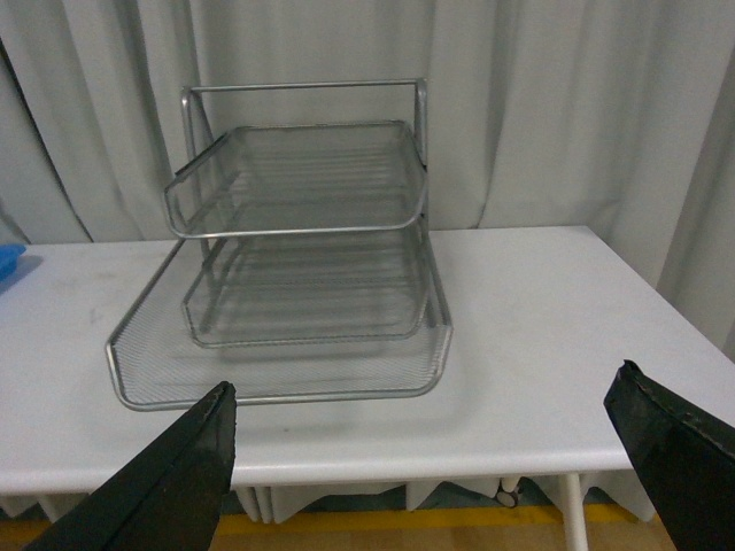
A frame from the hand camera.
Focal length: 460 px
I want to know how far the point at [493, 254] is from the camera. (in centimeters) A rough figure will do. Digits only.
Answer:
72
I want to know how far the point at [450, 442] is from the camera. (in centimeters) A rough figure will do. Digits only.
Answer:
42
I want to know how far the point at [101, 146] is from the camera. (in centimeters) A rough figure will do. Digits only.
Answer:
71
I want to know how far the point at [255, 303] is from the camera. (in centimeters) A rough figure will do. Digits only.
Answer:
60
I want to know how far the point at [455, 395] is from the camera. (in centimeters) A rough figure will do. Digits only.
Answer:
46
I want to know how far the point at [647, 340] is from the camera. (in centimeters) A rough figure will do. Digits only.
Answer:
53
